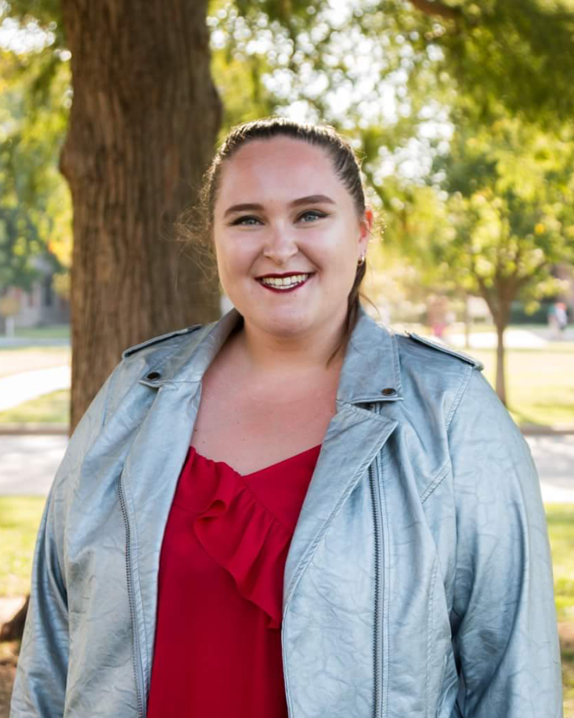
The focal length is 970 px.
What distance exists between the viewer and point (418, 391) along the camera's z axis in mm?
2088

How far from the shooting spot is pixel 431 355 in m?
2.18

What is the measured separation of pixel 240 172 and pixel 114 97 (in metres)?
2.46

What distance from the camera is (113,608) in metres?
2.11

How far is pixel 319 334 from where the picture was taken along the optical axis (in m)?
2.32

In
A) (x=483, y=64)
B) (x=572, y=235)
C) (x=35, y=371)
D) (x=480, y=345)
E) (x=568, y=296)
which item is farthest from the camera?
(x=568, y=296)

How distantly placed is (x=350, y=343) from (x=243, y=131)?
0.60 meters

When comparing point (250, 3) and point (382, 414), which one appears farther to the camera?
point (250, 3)

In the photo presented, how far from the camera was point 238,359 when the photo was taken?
2479mm

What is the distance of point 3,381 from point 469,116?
2051cm

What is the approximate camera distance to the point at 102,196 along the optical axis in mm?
4500

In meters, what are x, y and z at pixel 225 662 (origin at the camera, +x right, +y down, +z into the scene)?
(-0.13, 0.63, 2.01)

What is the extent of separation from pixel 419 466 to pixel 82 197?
301 centimetres

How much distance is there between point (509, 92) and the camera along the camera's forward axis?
22.8 feet

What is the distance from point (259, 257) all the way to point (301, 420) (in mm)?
387

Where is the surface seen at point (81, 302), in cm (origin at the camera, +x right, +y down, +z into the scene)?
(-97, -27, 457)

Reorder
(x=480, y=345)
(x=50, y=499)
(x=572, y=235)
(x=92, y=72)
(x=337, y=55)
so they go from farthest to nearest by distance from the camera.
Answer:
(x=480, y=345) > (x=572, y=235) > (x=337, y=55) > (x=92, y=72) > (x=50, y=499)

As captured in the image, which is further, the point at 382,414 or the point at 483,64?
the point at 483,64

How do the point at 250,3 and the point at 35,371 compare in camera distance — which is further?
the point at 35,371

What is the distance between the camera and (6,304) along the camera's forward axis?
5109 centimetres

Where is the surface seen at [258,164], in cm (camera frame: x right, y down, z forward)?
(-7, -46, 228)

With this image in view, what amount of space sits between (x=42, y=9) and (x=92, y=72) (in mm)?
2328

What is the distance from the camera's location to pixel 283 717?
1984 millimetres
